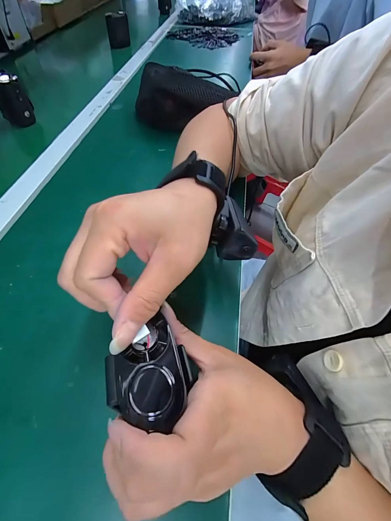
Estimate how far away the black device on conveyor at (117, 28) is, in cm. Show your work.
Opposite edges: (115, 12), (120, 49)
Actual size ≈ 11.8 cm
Apparent size = √((120 − 115)² + (49 − 12)²) = 37 px
Focal length ≈ 250 px
Distance from the camera = focal length × actual size ÷ apparent size = 250 × 11.8 ÷ 37 = 79.7 cm
